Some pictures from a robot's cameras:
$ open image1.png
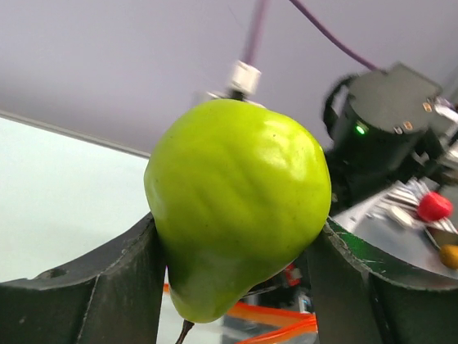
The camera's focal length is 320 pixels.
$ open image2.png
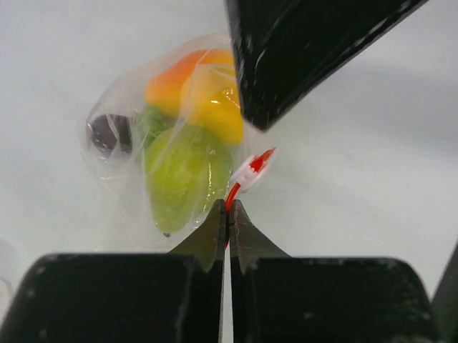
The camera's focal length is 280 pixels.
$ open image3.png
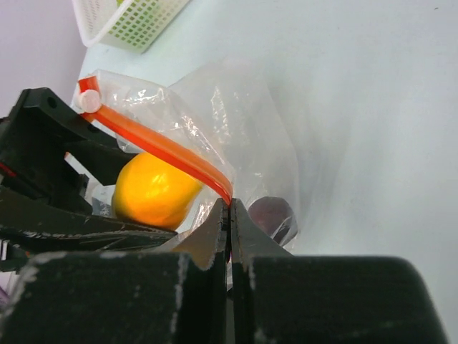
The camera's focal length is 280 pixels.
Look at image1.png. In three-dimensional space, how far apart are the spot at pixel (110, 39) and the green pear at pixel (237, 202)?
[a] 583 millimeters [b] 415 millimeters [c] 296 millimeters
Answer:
a
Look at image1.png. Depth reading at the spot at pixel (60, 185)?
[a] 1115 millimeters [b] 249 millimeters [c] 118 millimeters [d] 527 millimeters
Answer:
d
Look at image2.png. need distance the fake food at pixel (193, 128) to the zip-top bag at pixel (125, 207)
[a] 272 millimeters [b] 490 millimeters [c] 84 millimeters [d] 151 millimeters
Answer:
d
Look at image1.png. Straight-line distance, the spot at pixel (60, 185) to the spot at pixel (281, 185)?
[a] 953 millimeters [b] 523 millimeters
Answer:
b
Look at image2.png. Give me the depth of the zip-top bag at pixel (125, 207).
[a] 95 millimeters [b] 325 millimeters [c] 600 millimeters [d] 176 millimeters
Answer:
b
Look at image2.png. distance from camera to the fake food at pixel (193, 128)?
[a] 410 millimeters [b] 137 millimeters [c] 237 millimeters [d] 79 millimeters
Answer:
c
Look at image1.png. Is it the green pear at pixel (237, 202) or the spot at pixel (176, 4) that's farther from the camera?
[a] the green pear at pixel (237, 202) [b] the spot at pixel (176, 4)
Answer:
b
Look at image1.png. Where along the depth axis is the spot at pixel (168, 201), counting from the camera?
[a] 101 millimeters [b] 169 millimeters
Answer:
a
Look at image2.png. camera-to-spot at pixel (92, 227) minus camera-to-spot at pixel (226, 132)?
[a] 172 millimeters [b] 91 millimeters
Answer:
b
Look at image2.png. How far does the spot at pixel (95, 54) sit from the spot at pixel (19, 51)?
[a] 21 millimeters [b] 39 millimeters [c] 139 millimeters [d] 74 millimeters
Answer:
c
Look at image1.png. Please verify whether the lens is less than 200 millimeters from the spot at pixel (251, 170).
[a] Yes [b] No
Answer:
a
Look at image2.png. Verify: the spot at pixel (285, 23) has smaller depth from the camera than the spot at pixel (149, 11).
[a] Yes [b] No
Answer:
a
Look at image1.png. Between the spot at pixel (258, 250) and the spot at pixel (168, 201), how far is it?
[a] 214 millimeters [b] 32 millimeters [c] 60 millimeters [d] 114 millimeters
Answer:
b
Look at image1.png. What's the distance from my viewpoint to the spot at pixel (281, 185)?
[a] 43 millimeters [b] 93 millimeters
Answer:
b
